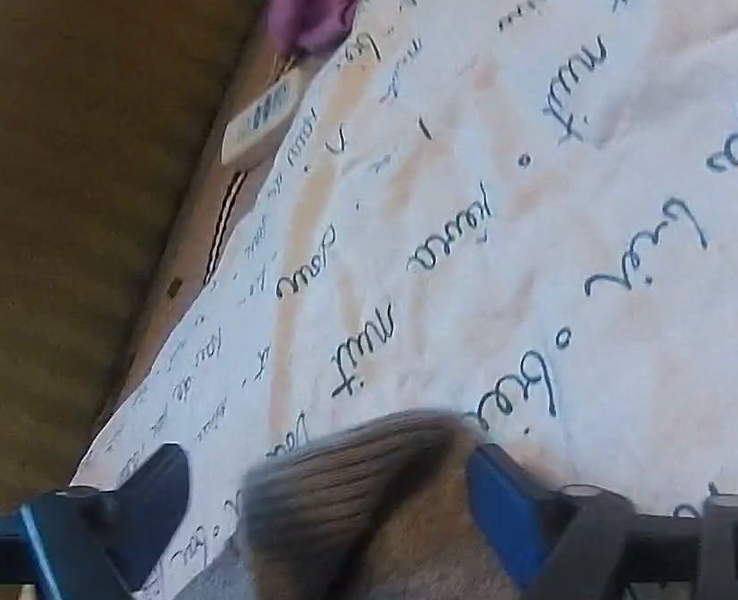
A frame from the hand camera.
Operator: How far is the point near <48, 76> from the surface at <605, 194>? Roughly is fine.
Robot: about 1.01 metres
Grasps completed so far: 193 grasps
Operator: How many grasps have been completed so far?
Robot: So far, 193 grasps have been completed.
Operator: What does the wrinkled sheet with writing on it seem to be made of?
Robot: Woven fabric, perhaps cotton
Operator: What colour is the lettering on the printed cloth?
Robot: The lettering is a dark, blackish colour.
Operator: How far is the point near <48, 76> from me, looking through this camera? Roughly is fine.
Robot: about 0.94 metres
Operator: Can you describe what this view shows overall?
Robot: A gripper's two jaws reach in from the bottom of the view, with a blurry ribbed brown item between them. Behind it is a wrinkled cloth covered in handwriting-style lettering. A small pale device and a bit of purple material lie near the far edge of the cloth.
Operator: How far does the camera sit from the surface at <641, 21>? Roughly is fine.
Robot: about 0.16 metres
